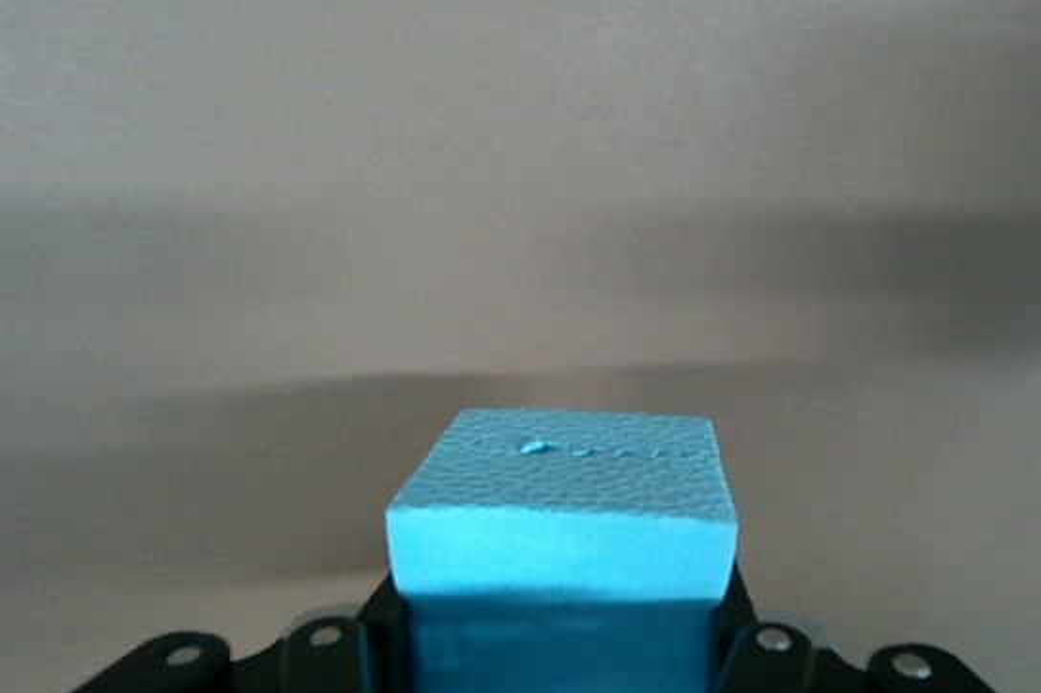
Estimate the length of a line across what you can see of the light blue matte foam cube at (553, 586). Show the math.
Actual size ~ 5.7 cm
Opposite edges: (397, 586), (726, 586)
Size in pixels = 726 - 397 = 329 px
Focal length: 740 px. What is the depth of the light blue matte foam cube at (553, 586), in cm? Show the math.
Depth = focal length * actual size / size in pixels = 740 * 5.7 / 329 = 12.8 cm
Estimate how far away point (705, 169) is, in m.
0.251
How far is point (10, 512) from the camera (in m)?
0.225
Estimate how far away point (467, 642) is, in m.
0.129
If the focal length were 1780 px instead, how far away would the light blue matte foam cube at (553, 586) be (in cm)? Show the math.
Depth = focal length * actual size / size in pixels = 1780 * 5.7 / 329 = 30.8 cm
